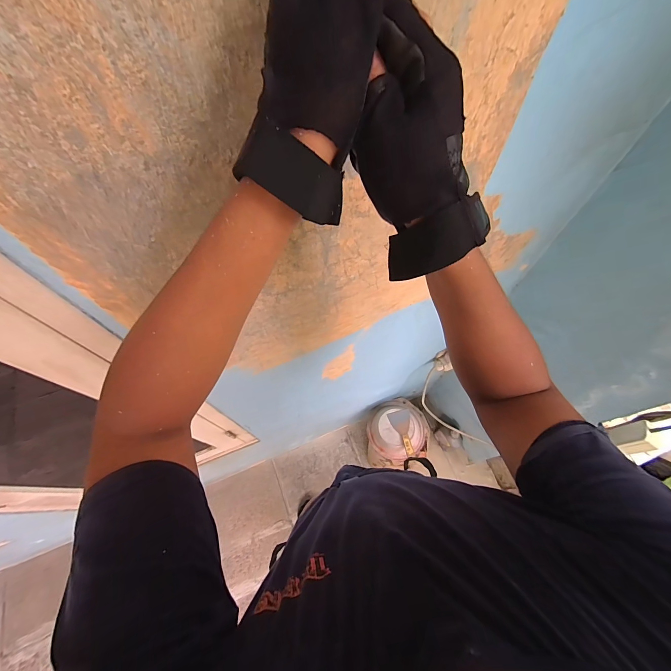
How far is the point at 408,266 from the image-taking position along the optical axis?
0.24m

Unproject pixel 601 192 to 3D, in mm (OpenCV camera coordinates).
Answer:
(500, -268, 591)

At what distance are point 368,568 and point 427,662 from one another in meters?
0.07

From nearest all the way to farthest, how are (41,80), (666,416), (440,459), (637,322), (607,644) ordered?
(607,644) → (41,80) → (637,322) → (666,416) → (440,459)

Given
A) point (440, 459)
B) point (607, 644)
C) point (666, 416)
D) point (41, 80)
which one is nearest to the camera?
point (607, 644)

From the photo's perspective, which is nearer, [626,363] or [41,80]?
[41,80]

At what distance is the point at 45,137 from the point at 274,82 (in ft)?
0.61

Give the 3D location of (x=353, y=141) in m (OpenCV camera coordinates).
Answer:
(0.012, -0.126, 0.203)

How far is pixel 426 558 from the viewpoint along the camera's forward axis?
0.731 ft

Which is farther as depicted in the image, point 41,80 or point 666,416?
point 666,416

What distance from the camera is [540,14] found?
28.9 cm

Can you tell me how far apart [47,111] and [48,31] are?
49 millimetres

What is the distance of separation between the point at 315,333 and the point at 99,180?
43.4 cm

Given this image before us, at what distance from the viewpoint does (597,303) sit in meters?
0.67

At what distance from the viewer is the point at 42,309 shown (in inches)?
13.92

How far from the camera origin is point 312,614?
20.3 centimetres

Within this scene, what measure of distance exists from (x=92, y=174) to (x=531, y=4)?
0.41 m

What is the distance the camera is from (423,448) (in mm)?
1485

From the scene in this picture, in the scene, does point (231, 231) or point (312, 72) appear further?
point (231, 231)

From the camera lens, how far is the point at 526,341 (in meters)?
0.33

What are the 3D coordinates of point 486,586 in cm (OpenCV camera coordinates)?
(9.3, 15.4, 19.3)

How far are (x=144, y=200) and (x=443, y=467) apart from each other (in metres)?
1.64

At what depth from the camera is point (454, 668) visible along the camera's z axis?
0.522 feet
